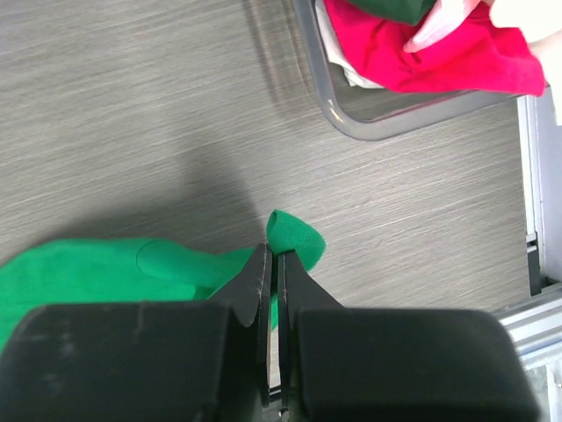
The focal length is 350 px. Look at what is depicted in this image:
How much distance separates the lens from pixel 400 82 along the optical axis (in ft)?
0.991

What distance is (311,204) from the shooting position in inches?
14.03

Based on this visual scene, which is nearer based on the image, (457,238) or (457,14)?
(457,14)

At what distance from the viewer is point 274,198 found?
1.143ft

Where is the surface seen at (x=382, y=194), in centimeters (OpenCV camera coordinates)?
(10.7, -1.7, 36.7)

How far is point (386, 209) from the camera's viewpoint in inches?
14.64

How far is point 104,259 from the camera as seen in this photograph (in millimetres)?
302

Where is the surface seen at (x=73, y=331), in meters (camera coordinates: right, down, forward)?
(-0.020, 0.012, 0.033)

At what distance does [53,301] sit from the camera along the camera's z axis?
31.5cm

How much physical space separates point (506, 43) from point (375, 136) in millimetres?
142

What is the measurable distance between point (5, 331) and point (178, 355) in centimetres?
40.5

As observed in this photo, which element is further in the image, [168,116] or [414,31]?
[168,116]

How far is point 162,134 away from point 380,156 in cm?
21.7

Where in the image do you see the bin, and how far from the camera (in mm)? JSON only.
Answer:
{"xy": [350, 122], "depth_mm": 257}

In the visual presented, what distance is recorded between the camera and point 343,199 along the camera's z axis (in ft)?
1.184

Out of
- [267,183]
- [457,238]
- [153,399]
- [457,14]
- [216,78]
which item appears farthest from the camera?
[457,238]

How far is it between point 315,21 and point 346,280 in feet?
0.847

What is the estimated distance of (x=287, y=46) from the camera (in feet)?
1.043
